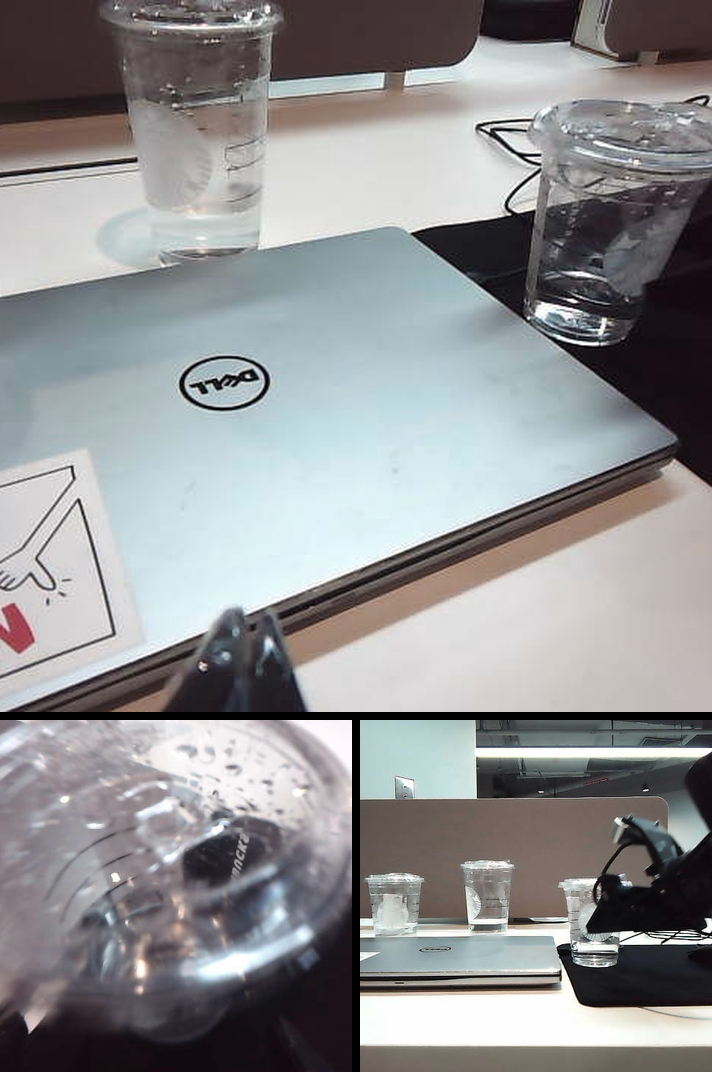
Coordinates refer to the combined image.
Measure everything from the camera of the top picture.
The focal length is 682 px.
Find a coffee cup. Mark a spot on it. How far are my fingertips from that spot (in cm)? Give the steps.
Where the fingertips would meet: at (250, 638), depth ≈ 9.5 cm
Coffee cup: at (614, 226), depth ≈ 33.5 cm
Forward = object depth - fingertip depth = 33.5 - 9.5 = 24.0 cm
Right of the fingertips ≈ 15.4 cm
Down from the fingertips ≈ -10.5 cm
Total distance = √(forward² + right² + down²) = √(24.0² + 15.4² + (-10.5)²) = 30.4 cm
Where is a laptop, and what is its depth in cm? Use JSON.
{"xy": [276, 409], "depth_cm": 29.6}
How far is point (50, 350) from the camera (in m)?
0.33
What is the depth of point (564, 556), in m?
0.26
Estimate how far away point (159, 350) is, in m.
0.33
